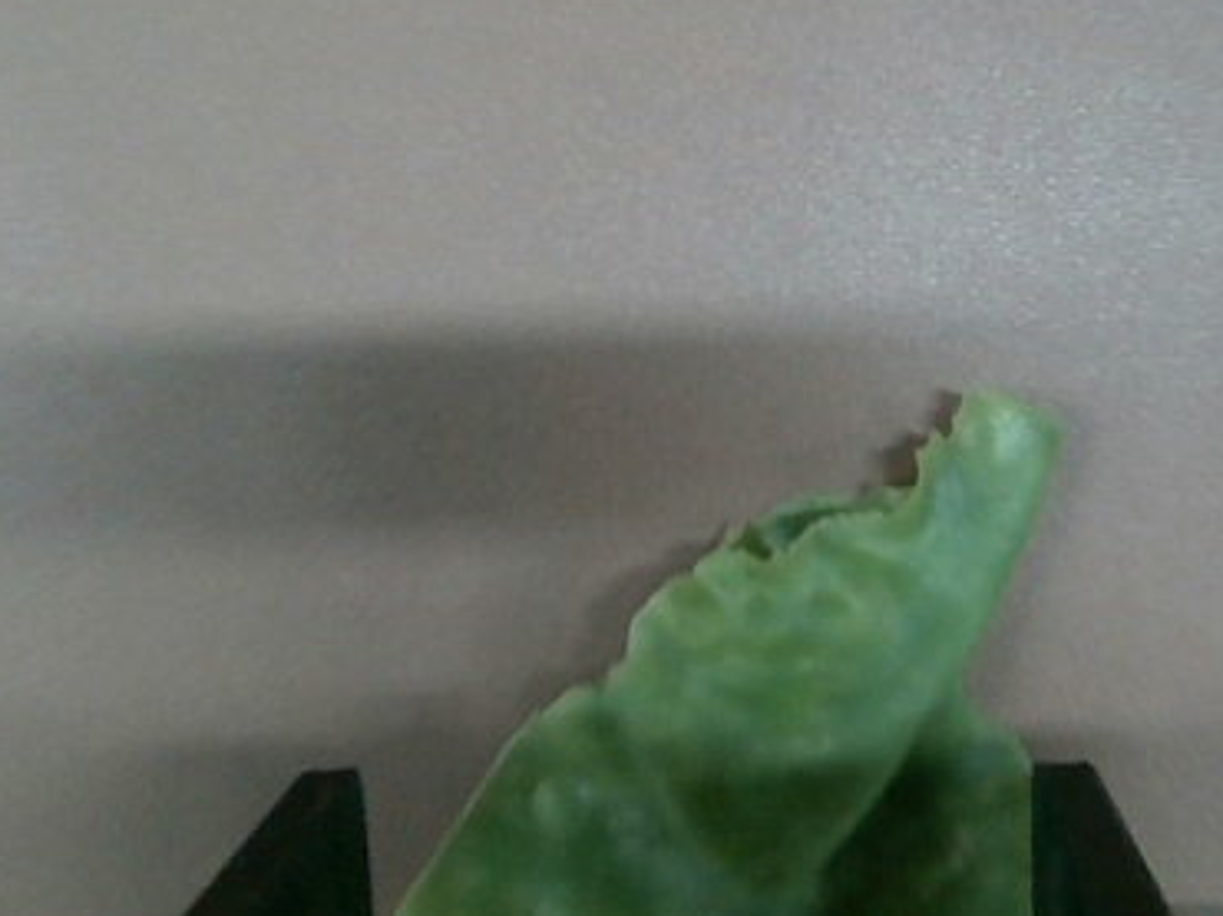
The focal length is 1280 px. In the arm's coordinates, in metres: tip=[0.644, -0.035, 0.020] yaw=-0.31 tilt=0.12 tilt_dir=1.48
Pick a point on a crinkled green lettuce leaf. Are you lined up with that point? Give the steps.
Crinkled green lettuce leaf: pixel (728, 887)
Spot straight below the gripper: (700, 798)
Offset right in the picture ≈ 0.004 m
Offset up in the picture ≈ -0.009 m
Picture right, in the arm's axes = (cos(yaw), sin(yaw)) = (cos(-0.31), sin(-0.31)) = (0.952, -0.305)
Picture up, in the arm's axes = (-sin(yaw), cos(yaw)) = (0.305, 0.952)
Move = offset right × picture right + offset up × picture up = 0.004 × (0.952, -0.305) + (-0.009) × (0.305, 0.952) = (0.001, -0.010) m
Target = tip + move = (0.644, -0.035) + (0.001, -0.010) = (0.645, -0.045) m
Length of the move = √(0.001² + (-0.010)²) = 0.010 m
Lined up (within 0.02 m)? 0.010 < 0.02, so yes
